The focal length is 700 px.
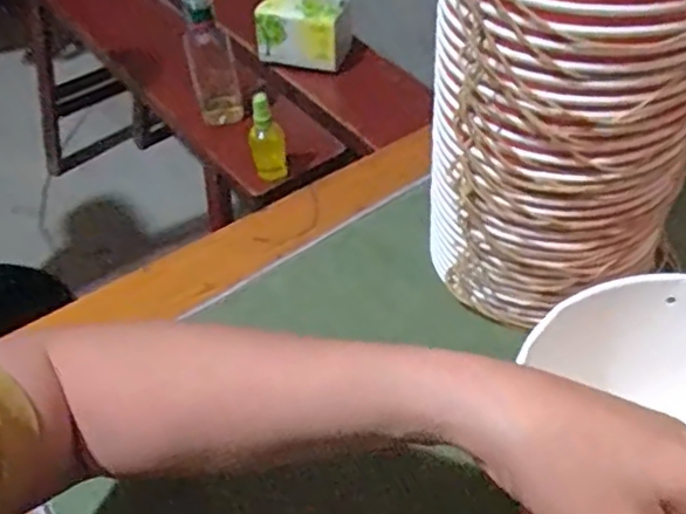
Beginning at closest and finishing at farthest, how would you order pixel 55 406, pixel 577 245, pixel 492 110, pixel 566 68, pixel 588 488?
pixel 588 488
pixel 55 406
pixel 566 68
pixel 492 110
pixel 577 245

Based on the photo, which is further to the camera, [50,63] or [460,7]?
[50,63]

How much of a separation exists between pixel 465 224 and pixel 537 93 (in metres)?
0.12

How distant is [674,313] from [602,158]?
96mm

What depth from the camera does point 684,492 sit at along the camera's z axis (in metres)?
0.23

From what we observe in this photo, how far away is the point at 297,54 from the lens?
113.9 cm

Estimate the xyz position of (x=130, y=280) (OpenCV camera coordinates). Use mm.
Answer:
(-167, 19, 570)

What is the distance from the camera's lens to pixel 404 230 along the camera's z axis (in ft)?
1.90

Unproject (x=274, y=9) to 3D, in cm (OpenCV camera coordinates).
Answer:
(-10.4, -38.1, 112.1)

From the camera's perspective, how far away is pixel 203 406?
29.6 cm

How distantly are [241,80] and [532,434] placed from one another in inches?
36.08

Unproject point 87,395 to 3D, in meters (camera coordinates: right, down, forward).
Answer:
(-0.110, 0.060, 0.312)

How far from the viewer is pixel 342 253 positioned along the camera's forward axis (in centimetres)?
56.7

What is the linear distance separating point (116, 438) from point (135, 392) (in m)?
0.02

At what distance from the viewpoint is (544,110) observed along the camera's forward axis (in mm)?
375

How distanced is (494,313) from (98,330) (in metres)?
0.28

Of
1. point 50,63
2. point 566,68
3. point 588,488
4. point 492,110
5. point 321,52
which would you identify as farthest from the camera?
point 50,63

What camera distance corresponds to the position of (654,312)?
36.0 cm

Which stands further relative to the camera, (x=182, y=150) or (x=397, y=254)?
(x=182, y=150)

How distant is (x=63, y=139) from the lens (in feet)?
5.80

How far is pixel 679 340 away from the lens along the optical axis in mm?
365

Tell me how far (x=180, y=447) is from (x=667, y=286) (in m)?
0.25

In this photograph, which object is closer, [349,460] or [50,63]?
[349,460]
